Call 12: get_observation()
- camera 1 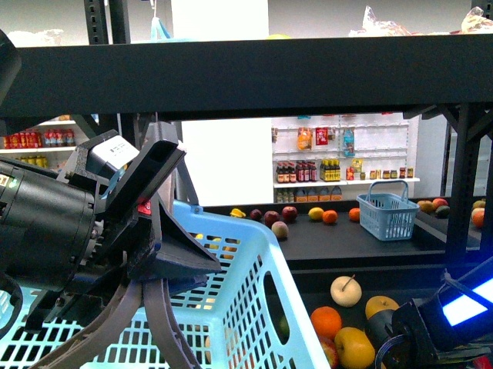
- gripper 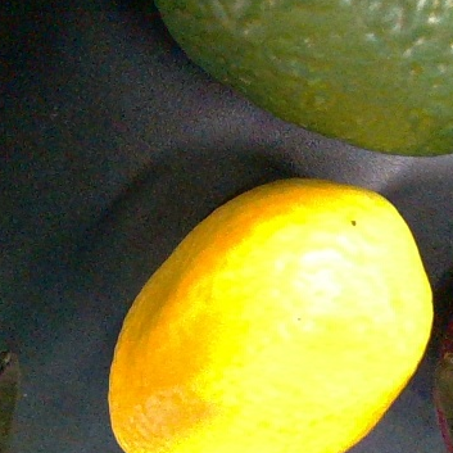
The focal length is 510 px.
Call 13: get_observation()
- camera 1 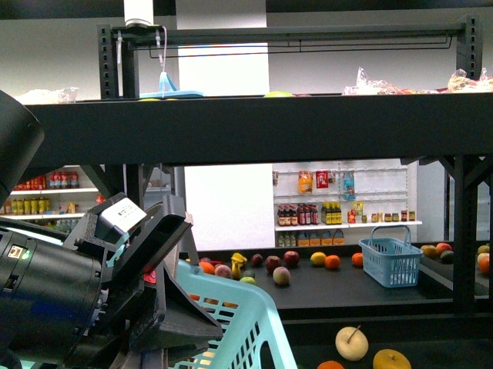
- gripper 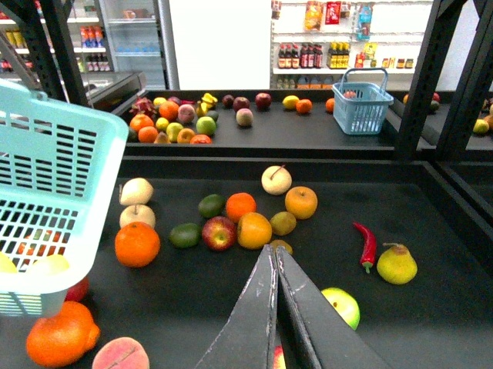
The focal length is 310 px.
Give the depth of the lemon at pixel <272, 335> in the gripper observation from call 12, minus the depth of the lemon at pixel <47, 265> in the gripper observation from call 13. -13.3 in
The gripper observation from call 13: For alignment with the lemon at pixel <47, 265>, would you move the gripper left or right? Left
